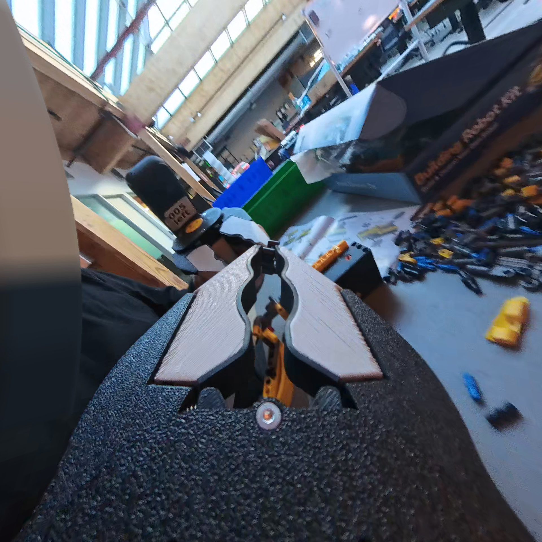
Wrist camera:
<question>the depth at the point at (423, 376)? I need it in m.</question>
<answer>0.064</answer>
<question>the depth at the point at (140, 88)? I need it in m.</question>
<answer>4.395</answer>
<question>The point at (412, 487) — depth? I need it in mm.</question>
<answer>42</answer>
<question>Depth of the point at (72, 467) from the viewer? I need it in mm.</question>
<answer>47</answer>
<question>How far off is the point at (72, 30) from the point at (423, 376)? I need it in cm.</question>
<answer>666.6</answer>
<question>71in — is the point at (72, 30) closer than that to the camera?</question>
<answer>nope</answer>
